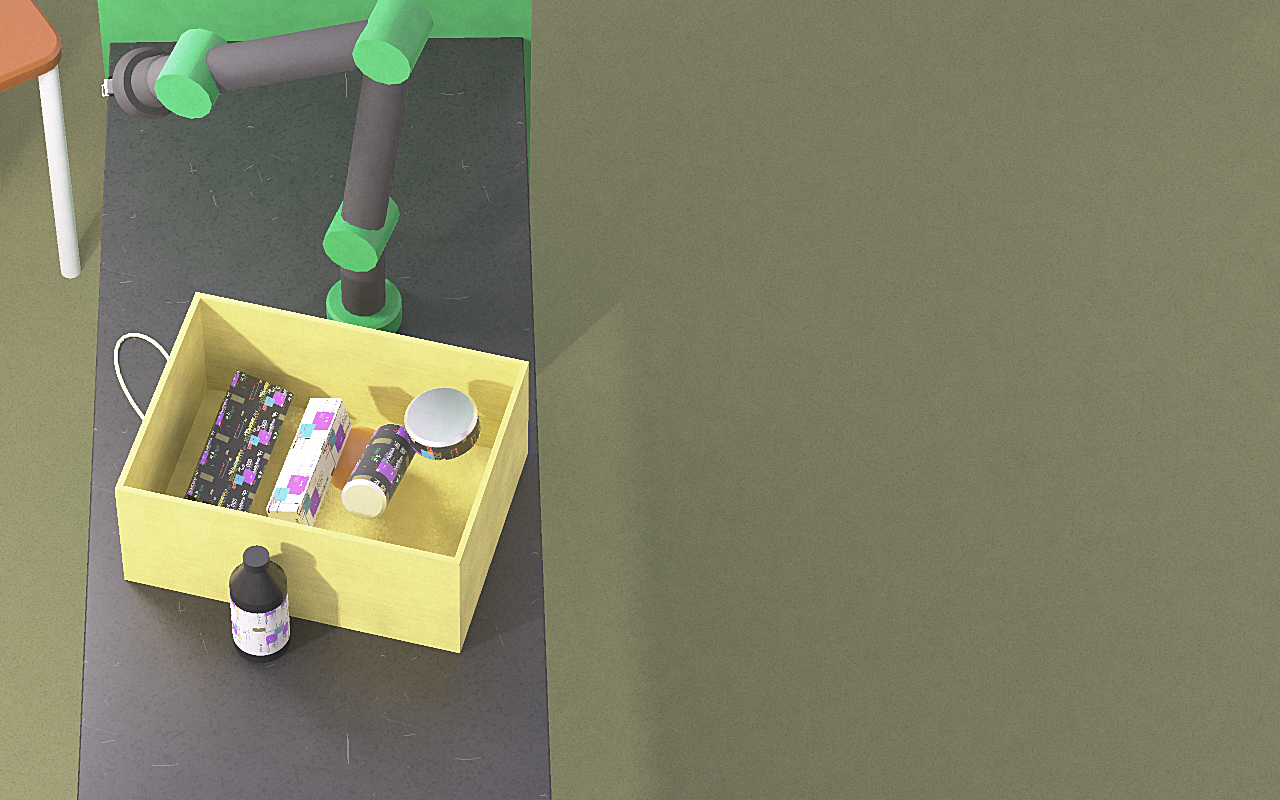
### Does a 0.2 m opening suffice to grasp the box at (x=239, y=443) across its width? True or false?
true

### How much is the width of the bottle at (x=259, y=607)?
0.06 m

